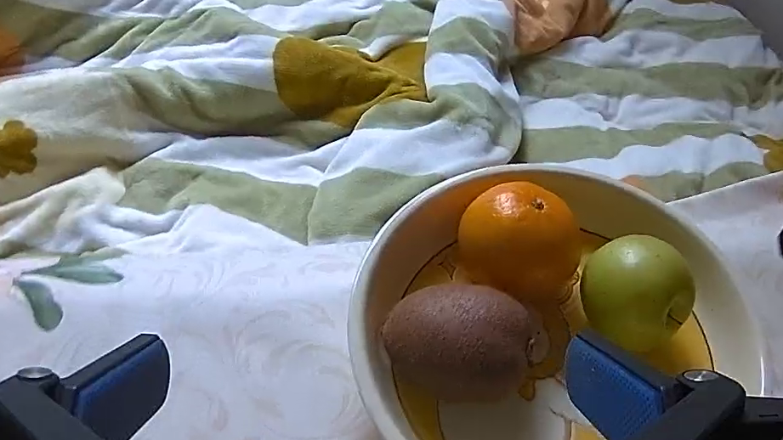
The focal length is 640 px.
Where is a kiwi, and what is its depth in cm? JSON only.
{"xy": [464, 344], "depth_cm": 24.1}
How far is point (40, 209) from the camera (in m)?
0.56
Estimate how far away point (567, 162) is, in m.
0.64
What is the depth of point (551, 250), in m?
0.28
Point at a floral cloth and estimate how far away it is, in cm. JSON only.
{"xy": [264, 334], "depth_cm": 28.8}
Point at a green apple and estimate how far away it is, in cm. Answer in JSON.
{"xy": [638, 293], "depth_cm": 25.4}
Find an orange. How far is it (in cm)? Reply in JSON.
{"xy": [519, 238], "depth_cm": 27.4}
